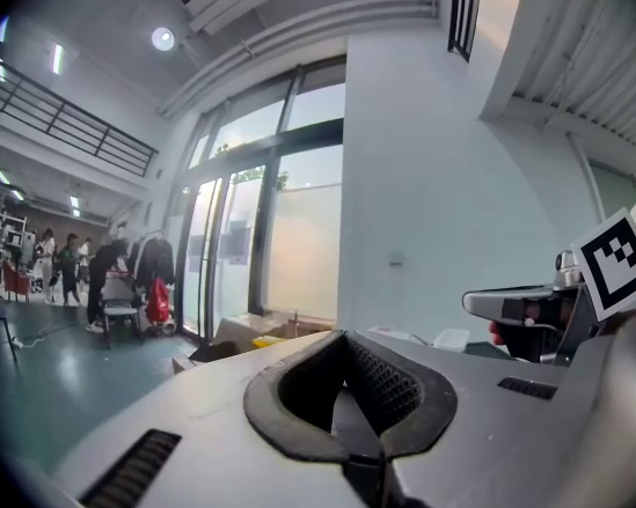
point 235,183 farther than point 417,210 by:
113 cm
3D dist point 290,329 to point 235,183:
191 cm
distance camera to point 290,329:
139 cm
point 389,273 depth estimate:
104 cm
